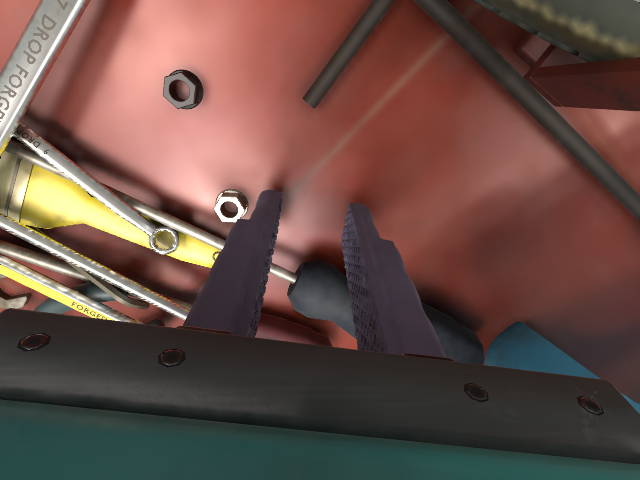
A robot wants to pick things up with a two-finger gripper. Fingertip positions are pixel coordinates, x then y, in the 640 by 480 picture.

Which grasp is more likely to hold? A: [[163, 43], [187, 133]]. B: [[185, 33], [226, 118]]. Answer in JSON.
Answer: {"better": "A", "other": "slips"}

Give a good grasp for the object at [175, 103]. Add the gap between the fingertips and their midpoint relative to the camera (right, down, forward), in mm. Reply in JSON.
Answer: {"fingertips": [[172, 45], [197, 129]], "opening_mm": 39, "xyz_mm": [-66, -74, 187]}

